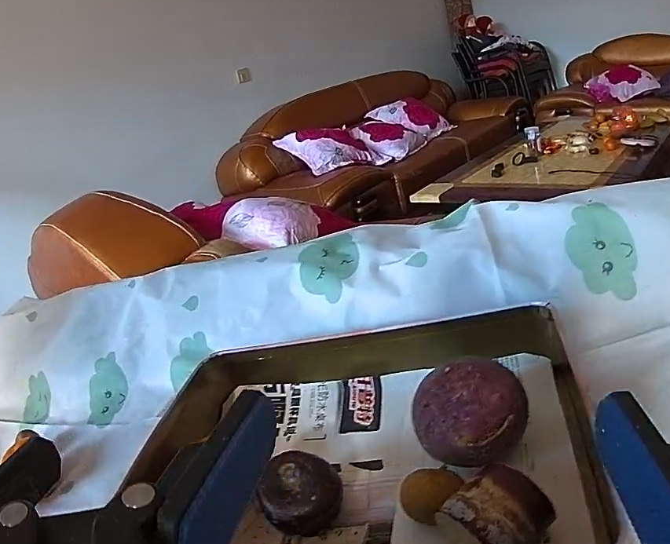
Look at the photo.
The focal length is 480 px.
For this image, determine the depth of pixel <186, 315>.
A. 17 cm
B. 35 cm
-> B.
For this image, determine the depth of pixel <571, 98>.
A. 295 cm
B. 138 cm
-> A.
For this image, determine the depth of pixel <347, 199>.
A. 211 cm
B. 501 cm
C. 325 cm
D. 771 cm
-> A.
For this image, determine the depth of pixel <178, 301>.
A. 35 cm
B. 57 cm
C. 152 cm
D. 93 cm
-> A.
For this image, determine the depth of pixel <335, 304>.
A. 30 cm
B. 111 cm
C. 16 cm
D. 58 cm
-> A.
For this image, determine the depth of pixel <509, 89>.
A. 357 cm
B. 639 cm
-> A.
